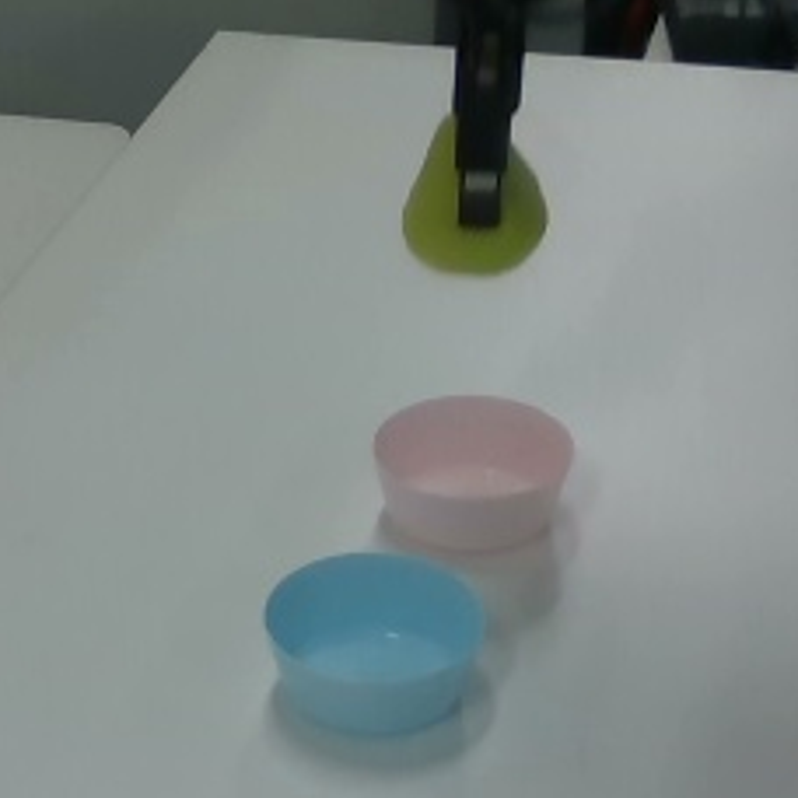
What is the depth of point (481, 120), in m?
1.07
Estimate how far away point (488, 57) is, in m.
1.07
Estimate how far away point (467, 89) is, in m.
1.06
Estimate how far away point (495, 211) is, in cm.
114.0
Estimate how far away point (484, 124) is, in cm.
107.6
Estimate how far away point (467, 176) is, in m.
1.12
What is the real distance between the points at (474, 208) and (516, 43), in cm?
8.8
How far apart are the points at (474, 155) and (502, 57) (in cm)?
5.1
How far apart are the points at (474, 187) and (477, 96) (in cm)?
7.0
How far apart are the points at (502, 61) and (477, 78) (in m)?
0.03
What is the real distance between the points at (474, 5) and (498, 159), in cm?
7.8
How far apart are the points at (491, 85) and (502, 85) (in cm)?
0.5
